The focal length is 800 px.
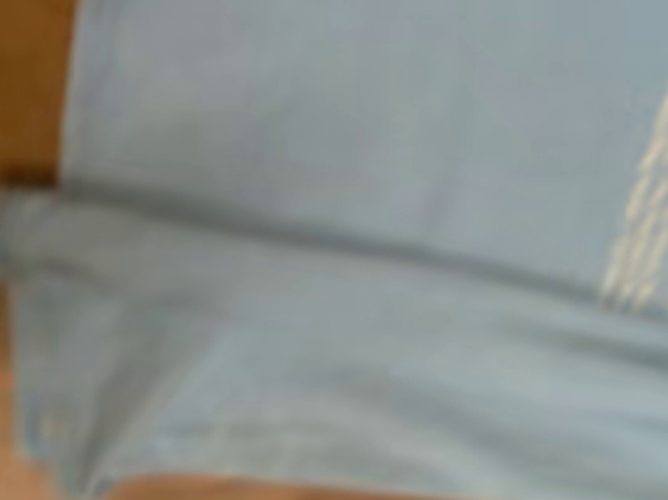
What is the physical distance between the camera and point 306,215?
34.6cm

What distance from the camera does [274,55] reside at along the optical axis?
0.33 metres

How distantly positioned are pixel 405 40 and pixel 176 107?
0.322 feet

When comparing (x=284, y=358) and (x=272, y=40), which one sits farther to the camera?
(x=284, y=358)

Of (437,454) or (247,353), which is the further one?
(437,454)

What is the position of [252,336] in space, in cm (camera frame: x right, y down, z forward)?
(-3.7, 3.8, 35.2)

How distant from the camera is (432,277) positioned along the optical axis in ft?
1.19

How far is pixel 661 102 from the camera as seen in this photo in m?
0.36

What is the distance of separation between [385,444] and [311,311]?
0.242ft

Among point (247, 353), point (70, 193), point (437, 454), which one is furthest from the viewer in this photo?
point (437, 454)

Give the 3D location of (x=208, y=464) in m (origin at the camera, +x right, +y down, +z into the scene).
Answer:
(-0.058, 0.098, 0.359)

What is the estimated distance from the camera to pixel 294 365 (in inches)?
14.09

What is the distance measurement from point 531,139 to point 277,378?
0.15 meters

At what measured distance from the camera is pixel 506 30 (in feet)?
1.14

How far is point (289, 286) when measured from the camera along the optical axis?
0.35m

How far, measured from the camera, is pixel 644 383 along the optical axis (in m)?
0.39

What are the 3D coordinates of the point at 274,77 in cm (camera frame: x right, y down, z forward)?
(-2.5, -7.1, 33.3)

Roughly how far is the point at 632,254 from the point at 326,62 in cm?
16.2

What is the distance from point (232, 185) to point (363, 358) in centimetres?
9.7

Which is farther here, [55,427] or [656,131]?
[656,131]

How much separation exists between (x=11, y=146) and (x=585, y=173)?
0.803 feet

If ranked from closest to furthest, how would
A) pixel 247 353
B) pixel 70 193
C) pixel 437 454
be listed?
pixel 70 193 < pixel 247 353 < pixel 437 454

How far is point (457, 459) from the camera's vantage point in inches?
15.01
